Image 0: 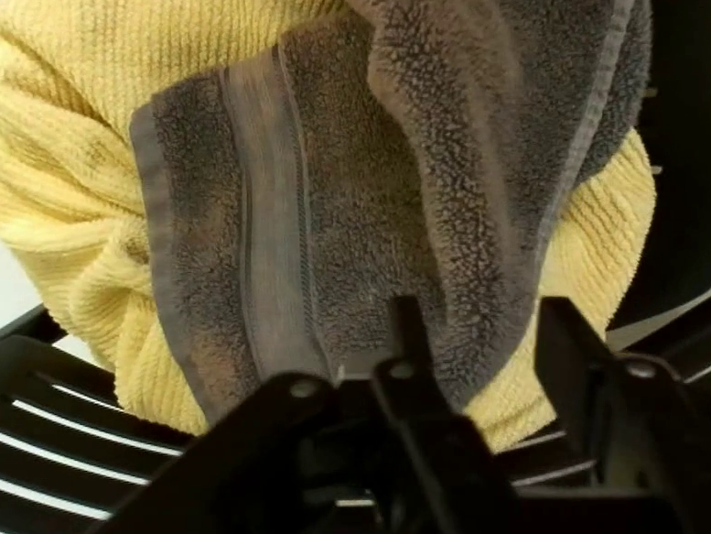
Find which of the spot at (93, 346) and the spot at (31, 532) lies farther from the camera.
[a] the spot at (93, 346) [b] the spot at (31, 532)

a

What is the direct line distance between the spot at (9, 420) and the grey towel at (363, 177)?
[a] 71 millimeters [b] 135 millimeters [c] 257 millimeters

c

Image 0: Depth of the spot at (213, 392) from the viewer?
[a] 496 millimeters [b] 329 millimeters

b

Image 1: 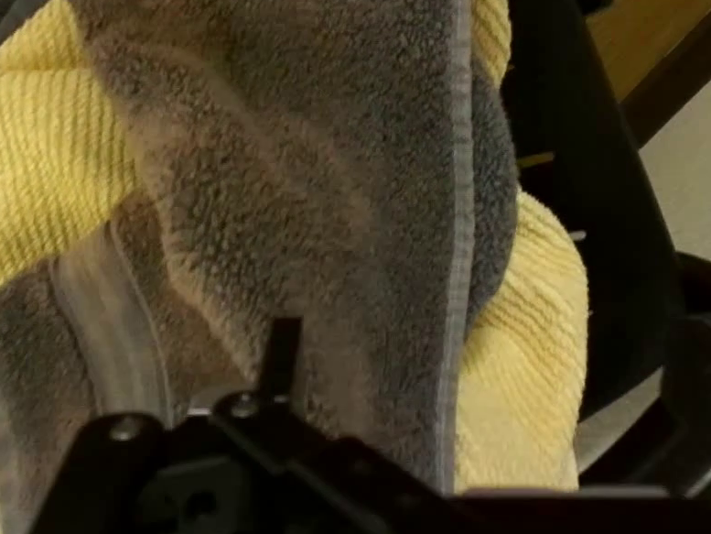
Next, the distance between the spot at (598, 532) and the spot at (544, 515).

7 millimeters.

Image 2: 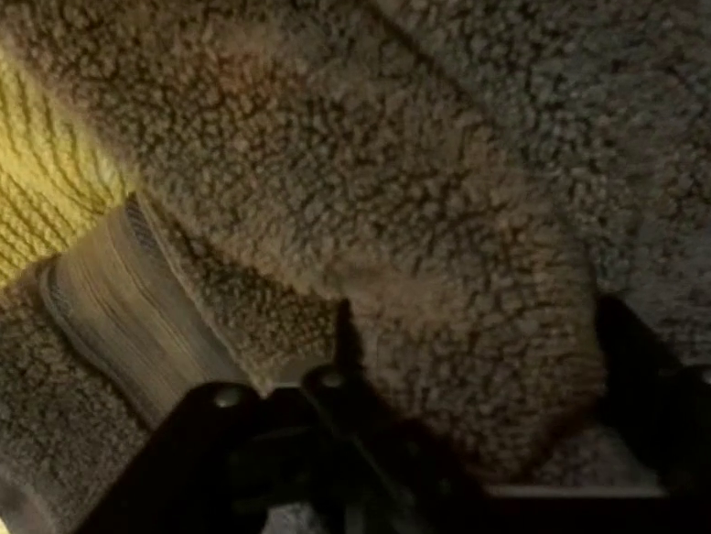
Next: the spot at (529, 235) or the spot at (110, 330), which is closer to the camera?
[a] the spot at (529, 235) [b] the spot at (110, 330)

a

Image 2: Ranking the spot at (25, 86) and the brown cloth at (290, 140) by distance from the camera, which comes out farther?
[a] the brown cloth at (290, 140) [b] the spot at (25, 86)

b

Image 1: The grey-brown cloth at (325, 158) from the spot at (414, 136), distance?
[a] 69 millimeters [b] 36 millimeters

b

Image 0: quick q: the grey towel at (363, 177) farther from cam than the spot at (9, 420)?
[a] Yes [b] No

b

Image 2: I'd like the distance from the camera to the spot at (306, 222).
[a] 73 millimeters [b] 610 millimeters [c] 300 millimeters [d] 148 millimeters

d

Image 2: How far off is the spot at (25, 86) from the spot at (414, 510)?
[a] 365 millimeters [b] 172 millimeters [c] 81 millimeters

b

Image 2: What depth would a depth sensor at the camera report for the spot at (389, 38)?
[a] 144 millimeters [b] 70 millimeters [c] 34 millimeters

a

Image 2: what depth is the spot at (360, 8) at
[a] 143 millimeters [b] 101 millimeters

a

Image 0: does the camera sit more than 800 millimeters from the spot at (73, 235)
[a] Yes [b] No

b

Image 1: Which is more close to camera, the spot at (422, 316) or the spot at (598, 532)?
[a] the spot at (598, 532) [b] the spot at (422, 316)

a

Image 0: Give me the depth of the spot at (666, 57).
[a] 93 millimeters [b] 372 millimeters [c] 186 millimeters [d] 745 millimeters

b

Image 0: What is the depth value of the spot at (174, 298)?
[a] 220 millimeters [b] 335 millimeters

b

